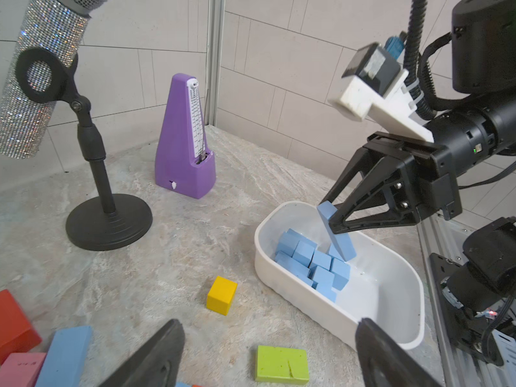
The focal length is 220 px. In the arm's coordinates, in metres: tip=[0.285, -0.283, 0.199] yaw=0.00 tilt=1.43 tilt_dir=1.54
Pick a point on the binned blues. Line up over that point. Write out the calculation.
Binned blues: at (309, 264)
Where the gripper would land: below the picture
Gap right in the picture ≈ 0.094 m
Gap up in the picture ≈ 0.176 m
Picture right, in the arm's axes = (cos(yaw), sin(yaw)) = (cos(0.00), sin(0.00)) = (1.000, 0.000)
Picture up, in the arm's axes = (-sin(yaw), cos(yaw)) = (0.000, 1.000)
Move = gap right × picture right + gap up × picture up = 0.094 × (1.000, 0.000) + 0.176 × (0.000, 1.000) = (0.094, 0.176) m
Goal = tip + move = (0.285, -0.283) + (0.094, 0.176) = (0.379, -0.107) m
Length of the move = √(0.094² + 0.176²) = 0.200 m
Lined up to begin with (within 0.02 m)? 0.200 ≥ 0.02, so no
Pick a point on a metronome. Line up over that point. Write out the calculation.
Metronome: at (184, 140)
Where the gripper would land: below the picture
Gap right in the picture ≈ -0.140 m
Gap up in the picture ≈ 0.321 m
Picture right, in the arm's axes = (cos(yaw), sin(yaw)) = (cos(0.00), sin(0.00)) = (1.000, 0.000)
Picture up, in the arm's axes = (-sin(yaw), cos(yaw)) = (0.000, 1.000)
Move = gap right × picture right + gap up × picture up = -0.140 × (1.000, 0.000) + 0.321 × (0.000, 1.000) = (-0.140, 0.321) m
Goal = tip + move = (0.285, -0.283) + (-0.140, 0.321) = (0.145, 0.038) m
Length of the move = √((-0.140)² + 0.321²) = 0.350 m
Lined up to begin with (within 0.02 m)? 0.350 ≥ 0.02, so no
